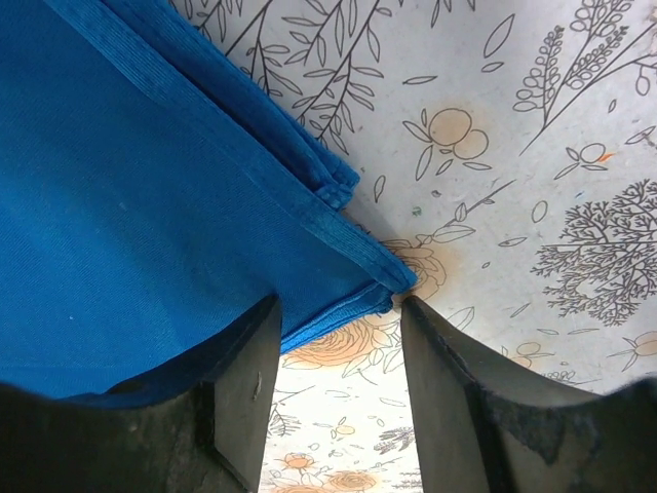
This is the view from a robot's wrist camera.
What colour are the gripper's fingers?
Black
Say the depth of the napkin seen at x=88, y=205. Round it.
It's 13 cm away.
Does the point at x=196, y=155 appear closer to the camera than the point at x=630, y=301 in this picture?
yes
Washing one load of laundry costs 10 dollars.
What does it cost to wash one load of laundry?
10 dollars
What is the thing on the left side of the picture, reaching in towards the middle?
It's a piece of blue fabric with hemmed edges, folded over.
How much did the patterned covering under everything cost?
Can't tell from the photo
Tell me which of the point at x=155, y=297 and the point at x=232, y=144 sits nearer to the lens.
The point at x=232, y=144, it seems.
